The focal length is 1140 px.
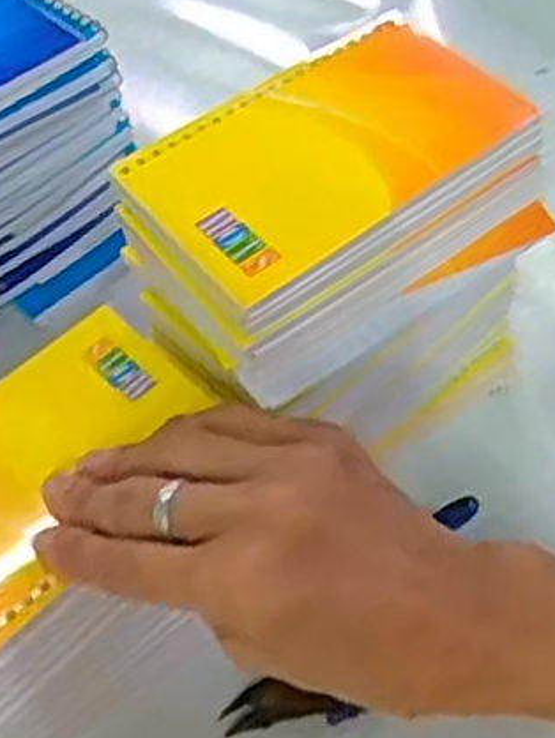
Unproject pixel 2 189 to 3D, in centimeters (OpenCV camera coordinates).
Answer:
(-12.2, -8.0, 50.4)

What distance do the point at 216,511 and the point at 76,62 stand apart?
0.785 ft

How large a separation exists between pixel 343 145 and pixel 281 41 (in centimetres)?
26.8

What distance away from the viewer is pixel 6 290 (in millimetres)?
526

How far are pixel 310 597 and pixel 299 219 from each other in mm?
117

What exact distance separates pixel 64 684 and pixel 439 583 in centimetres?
14.8

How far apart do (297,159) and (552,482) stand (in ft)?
0.609

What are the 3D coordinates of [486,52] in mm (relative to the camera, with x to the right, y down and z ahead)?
(118, -178, 618)

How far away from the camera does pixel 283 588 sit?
32.1cm

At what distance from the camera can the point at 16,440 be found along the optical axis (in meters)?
0.411

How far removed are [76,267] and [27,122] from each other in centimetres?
7.7

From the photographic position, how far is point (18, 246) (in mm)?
523

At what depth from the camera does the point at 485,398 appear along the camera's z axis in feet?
1.587

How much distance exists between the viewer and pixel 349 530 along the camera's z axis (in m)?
0.336

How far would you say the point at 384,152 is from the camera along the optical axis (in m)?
0.378

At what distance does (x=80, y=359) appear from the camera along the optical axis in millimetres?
427

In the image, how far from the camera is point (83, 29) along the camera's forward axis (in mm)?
483

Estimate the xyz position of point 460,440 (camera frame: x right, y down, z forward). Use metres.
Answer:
(0.077, 0.029, 0.485)
